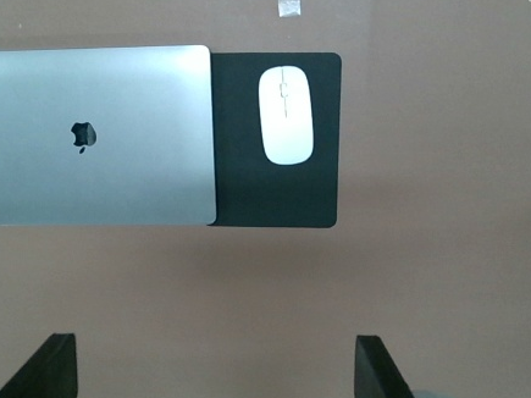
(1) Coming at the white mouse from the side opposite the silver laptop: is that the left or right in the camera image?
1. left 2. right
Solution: 2. right
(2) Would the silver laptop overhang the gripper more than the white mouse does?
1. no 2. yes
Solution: 2. yes
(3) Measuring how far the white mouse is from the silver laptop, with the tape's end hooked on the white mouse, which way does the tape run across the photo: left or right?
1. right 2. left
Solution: 2. left
